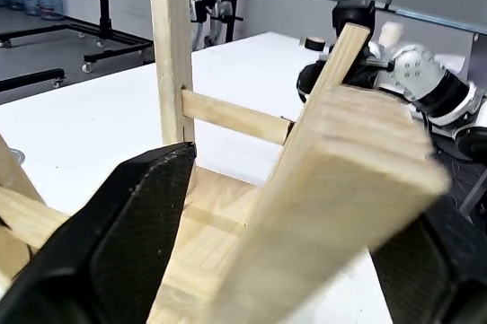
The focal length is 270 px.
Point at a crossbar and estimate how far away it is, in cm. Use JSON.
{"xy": [234, 118], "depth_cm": 25.8}
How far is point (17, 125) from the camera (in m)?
0.390
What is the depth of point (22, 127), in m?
0.389
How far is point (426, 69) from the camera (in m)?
0.360
